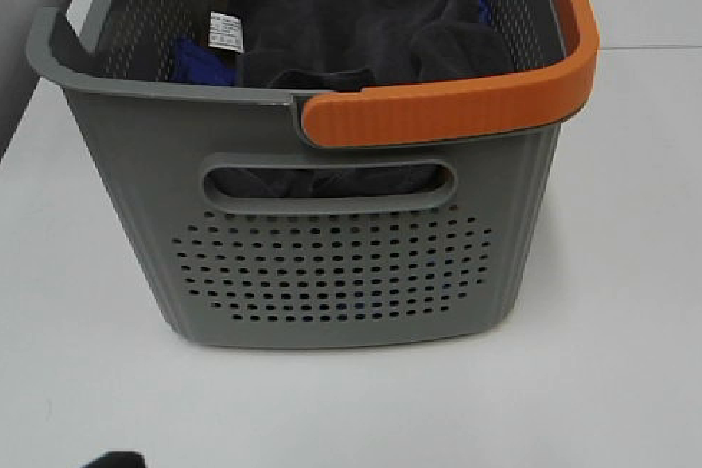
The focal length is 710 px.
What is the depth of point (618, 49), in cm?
71.2
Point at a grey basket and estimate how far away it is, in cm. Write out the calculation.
Pixel: (276, 273)
Edge pixels: (82, 131), (519, 280)
Size in the image = sqrt((519 - 82)**2 + (280 - 131)**2) = 462 px
Real size ~ 24.3 cm
Distance from the camera = focal length * real size / size in the image = 710 * 24.3 / 462 = 37.3 cm
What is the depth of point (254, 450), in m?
0.399
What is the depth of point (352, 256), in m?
0.377
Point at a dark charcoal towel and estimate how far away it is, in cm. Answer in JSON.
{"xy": [305, 43], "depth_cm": 58.2}
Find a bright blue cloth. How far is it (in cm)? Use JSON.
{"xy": [198, 65], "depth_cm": 53.0}
